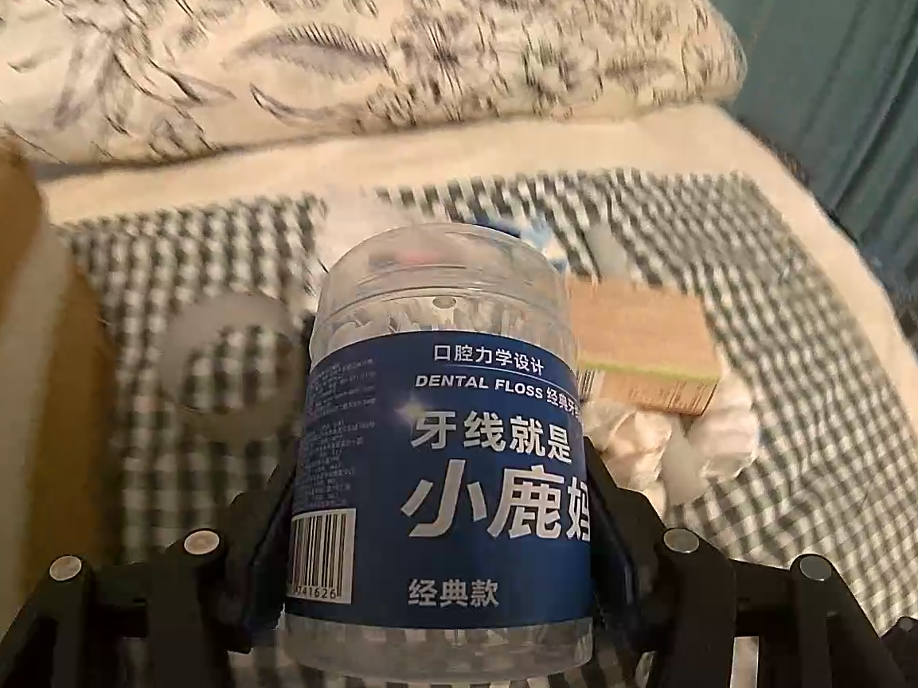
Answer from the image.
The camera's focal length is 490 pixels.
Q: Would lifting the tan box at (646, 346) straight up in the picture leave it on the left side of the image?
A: No.
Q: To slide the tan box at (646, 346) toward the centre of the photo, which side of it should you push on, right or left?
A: Right.
